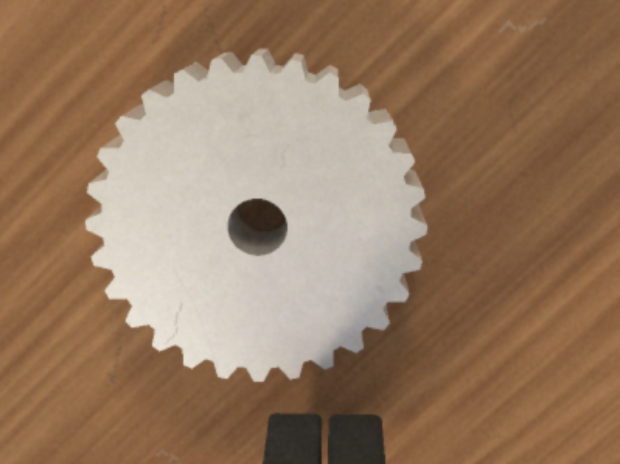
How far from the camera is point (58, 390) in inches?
5.58

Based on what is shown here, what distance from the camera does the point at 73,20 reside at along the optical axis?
12.3 cm

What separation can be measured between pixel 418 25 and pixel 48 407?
0.090m

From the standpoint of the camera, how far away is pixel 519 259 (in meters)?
0.133

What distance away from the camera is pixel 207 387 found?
0.141 m

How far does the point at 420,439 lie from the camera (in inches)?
5.63

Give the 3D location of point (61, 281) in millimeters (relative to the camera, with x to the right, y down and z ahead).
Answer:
(-41, 8, 136)

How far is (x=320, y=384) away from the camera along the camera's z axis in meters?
0.140

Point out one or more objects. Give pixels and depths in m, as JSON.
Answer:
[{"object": "gear", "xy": [236, 266], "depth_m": 0.121}]

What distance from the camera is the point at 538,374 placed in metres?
0.139

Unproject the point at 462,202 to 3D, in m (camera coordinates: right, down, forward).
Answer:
(0.025, -0.005, 0.130)

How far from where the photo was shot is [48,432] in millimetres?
144
